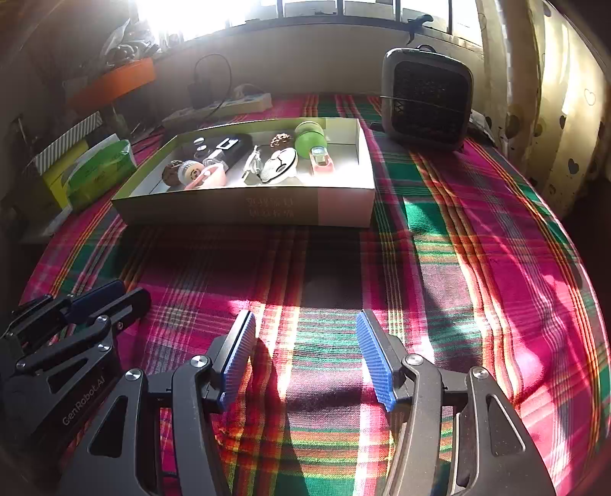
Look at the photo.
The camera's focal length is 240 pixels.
The range offset of the spot at x=261, y=113 beyond the white round lid at x=282, y=162 is 17.6 centimetres.
Looking through the camera, the spot at x=478, y=219 is about 16.7 centimetres away.
From the camera's viewpoint, the farther of the spot at x=336, y=216 and the small grey heater at x=426, y=101 is the small grey heater at x=426, y=101.
The depth of the green cup at x=310, y=141 is 21.5 centimetres.
Between the spot at x=219, y=189 and the spot at x=420, y=428, the one more in the foreground is the spot at x=420, y=428.
Relative to the camera, the spot at x=379, y=422 sits at a depth of 8.7 centimetres.
